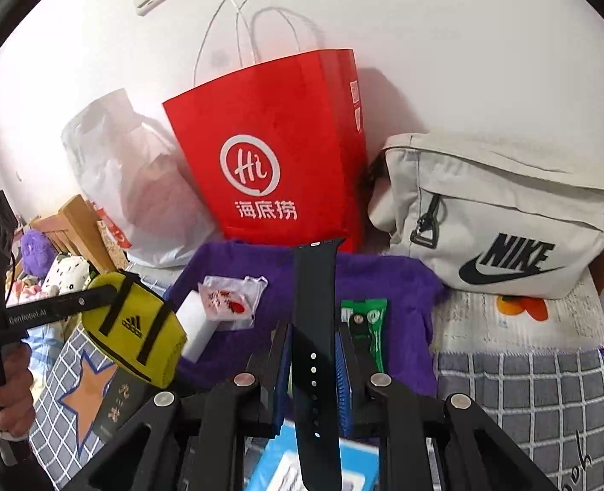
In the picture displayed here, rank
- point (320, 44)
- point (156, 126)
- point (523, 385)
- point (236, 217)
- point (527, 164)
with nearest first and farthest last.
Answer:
point (523, 385)
point (527, 164)
point (320, 44)
point (236, 217)
point (156, 126)

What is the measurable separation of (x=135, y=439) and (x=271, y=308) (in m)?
0.28

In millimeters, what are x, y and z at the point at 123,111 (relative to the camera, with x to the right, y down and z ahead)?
(-260, -199, 281)

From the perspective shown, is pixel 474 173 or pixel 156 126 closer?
pixel 474 173

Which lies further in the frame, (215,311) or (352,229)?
(352,229)

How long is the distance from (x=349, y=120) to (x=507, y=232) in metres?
0.21

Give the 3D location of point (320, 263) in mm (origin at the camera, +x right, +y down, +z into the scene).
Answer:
(9, 9, 127)

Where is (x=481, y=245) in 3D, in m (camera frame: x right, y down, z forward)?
(0.191, -0.003, 0.233)

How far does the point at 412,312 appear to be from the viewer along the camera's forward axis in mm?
253

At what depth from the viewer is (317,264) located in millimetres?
126

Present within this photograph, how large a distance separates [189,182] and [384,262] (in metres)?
0.37

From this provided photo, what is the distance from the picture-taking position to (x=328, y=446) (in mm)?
88

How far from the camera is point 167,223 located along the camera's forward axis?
15.08 inches

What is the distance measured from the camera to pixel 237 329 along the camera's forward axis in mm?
311

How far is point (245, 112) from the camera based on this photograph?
0.26m

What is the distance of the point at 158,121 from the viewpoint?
1.423ft

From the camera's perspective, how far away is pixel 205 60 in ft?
1.09

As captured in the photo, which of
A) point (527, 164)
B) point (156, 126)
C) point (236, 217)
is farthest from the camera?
point (156, 126)

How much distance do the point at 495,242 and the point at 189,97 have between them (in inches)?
15.30

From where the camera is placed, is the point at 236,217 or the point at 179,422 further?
the point at 236,217

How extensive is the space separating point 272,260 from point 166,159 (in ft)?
0.90

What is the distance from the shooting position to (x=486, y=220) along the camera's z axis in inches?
8.76

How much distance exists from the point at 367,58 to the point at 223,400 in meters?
0.38
